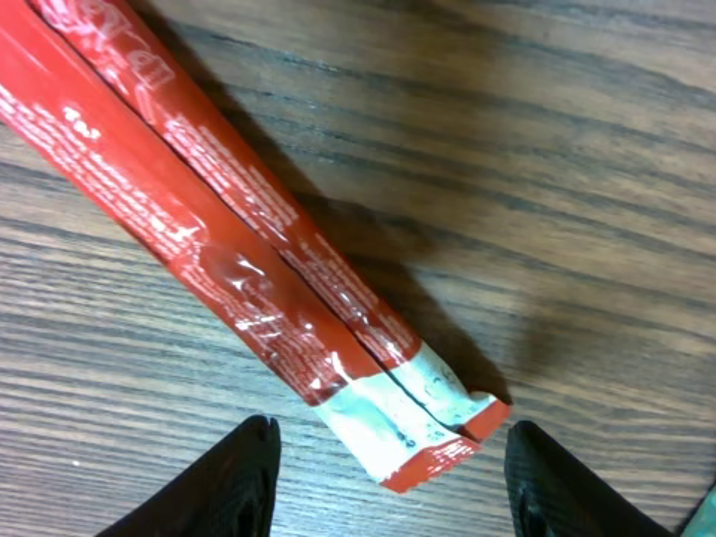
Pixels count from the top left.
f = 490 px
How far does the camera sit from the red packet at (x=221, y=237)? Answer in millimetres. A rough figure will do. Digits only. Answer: 86
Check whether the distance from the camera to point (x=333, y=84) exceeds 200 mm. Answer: nope
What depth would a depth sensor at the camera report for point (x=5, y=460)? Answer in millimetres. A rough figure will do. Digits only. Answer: 130
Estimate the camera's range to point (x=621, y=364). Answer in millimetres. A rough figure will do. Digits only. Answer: 99
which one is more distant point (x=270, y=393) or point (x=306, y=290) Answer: point (x=270, y=393)
